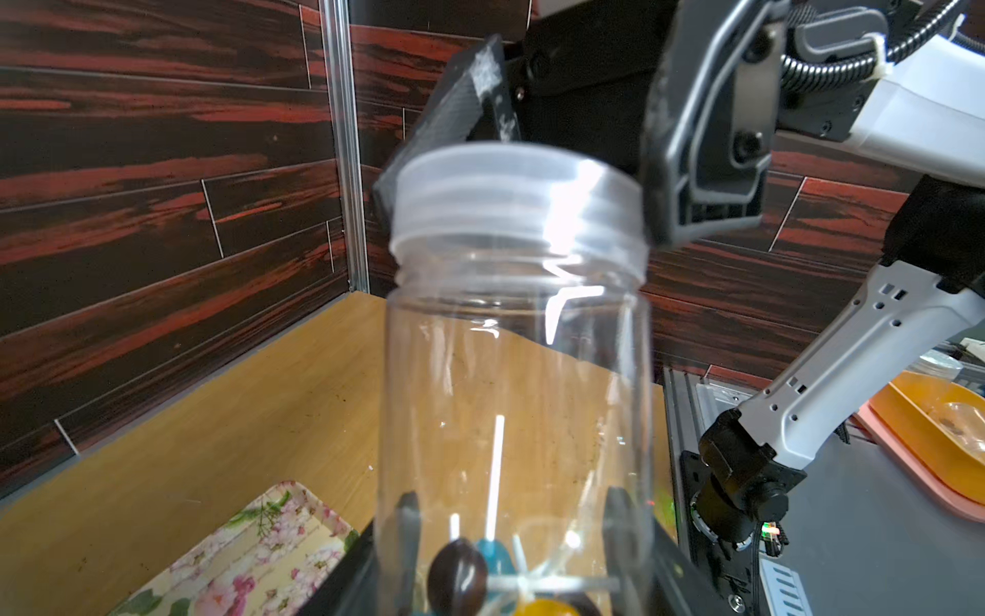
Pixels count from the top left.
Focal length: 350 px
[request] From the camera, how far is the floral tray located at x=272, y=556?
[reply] 0.347 metres
